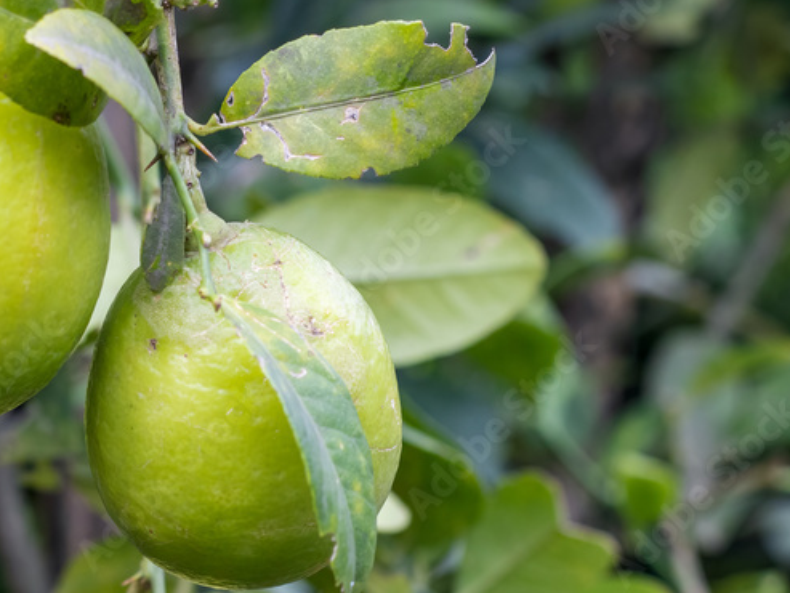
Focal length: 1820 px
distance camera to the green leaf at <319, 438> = 12.8 in.
